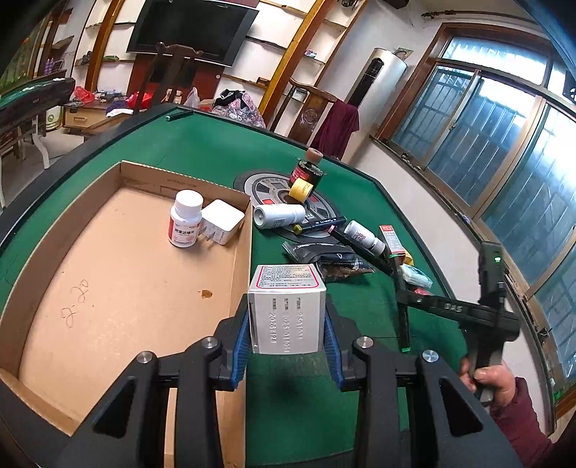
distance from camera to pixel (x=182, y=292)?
~190 mm
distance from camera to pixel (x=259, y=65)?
~1668 mm
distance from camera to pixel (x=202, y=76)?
~1641 mm
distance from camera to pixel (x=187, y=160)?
~371 mm
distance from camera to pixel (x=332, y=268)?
~289 mm
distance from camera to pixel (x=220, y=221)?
~250 mm
